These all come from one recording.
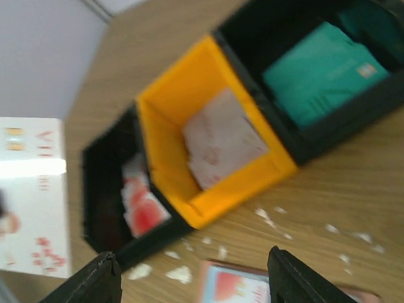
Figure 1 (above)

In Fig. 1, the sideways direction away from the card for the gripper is right.
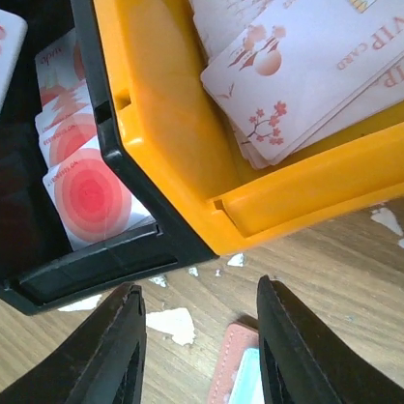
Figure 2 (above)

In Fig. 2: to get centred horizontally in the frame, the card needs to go left.
